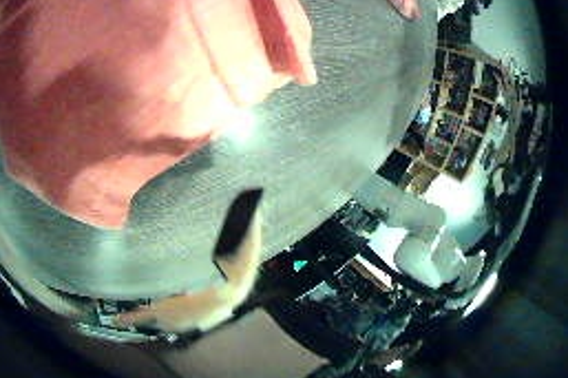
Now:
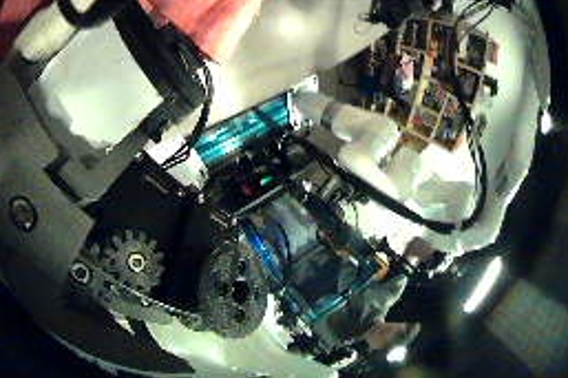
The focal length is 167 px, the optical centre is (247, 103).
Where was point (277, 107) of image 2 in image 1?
hidden
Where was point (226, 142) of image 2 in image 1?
hidden
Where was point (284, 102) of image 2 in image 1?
hidden
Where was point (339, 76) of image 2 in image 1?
hidden
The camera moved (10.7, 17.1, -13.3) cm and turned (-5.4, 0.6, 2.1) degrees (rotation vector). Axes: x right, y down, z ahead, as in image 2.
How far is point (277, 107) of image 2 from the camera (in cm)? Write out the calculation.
Match in image 1: hidden, so can't triangulate
Depth by eye ≈ 52.6 cm
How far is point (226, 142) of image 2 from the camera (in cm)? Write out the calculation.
Match in image 1: hidden, so can't triangulate
Depth by eye ≈ 48.3 cm
